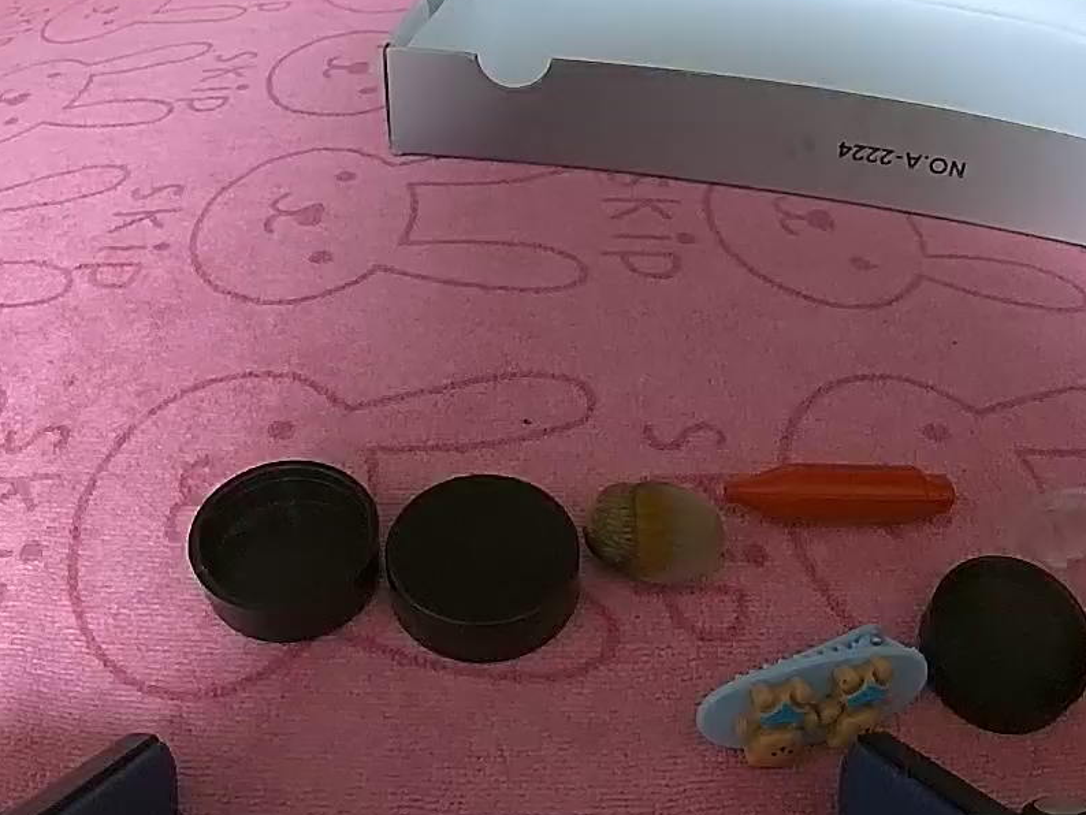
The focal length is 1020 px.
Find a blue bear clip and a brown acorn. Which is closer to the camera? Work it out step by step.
Blue bear clip: at (815, 698), depth ≈ 15.3 cm
Brown acorn: at (654, 533), depth ≈ 17.5 cm
Depths: 15.3 < 17.5
Closer to the camera: blue bear clip
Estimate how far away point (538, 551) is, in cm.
17.4
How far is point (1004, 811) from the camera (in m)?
0.10
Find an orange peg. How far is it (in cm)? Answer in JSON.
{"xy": [839, 497], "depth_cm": 18.7}
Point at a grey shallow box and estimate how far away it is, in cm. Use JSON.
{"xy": [822, 114], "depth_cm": 25.5}
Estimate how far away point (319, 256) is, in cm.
25.4
